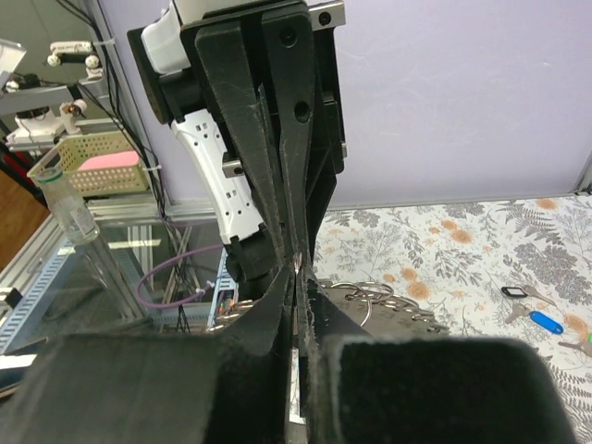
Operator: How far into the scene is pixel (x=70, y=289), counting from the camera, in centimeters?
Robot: 69.6 cm
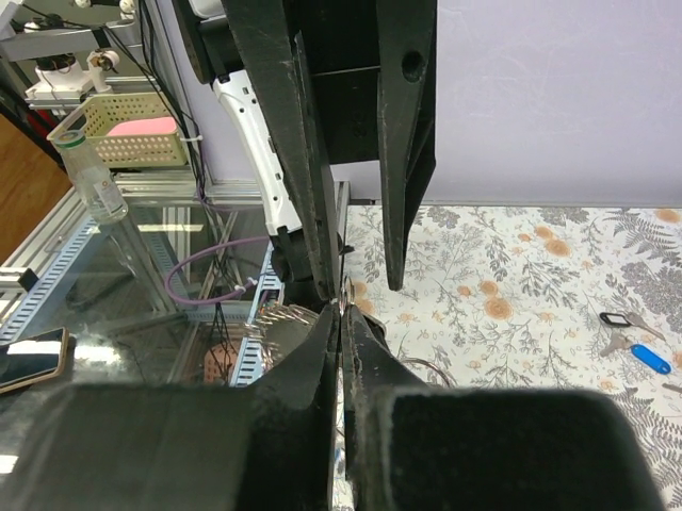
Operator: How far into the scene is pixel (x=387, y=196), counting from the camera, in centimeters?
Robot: 15.2 cm
